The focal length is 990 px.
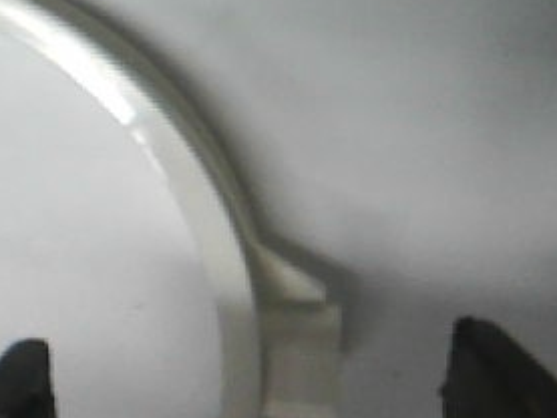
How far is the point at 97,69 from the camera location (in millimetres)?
136

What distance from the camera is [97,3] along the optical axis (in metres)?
0.153

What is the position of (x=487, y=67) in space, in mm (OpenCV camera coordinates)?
(32, -22, 153)

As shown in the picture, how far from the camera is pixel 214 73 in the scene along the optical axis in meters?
0.155

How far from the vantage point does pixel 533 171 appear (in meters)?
0.156

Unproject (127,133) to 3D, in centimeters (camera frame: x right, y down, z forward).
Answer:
(-2.4, -1.2, 15.8)

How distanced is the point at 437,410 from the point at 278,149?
0.050m

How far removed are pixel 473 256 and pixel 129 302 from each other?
2.22 inches

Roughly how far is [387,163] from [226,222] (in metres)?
0.030

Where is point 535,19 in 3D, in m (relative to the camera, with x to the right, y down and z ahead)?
(0.039, -0.029, 0.151)

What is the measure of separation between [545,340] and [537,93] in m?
0.040

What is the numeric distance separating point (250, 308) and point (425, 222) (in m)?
0.033

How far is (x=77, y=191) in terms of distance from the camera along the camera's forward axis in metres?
0.160

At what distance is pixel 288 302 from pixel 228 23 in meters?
0.044

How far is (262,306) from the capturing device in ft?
0.491

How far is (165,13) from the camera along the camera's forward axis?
0.153 metres

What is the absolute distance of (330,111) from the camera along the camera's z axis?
156 millimetres

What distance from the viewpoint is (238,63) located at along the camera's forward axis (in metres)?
0.155
